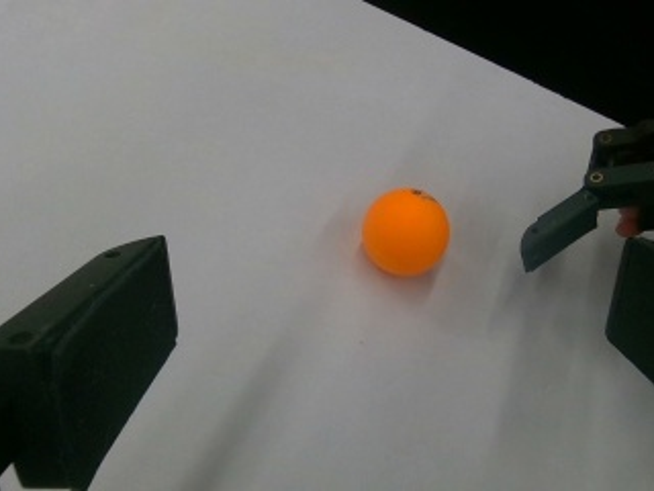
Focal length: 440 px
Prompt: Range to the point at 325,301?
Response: approx. 0.197 meters

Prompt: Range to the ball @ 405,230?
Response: approx. 0.189 meters

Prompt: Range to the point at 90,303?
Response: approx. 0.068 meters

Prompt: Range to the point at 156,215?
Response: approx. 0.203 meters

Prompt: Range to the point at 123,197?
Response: approx. 0.205 meters

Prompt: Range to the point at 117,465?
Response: approx. 0.146 meters

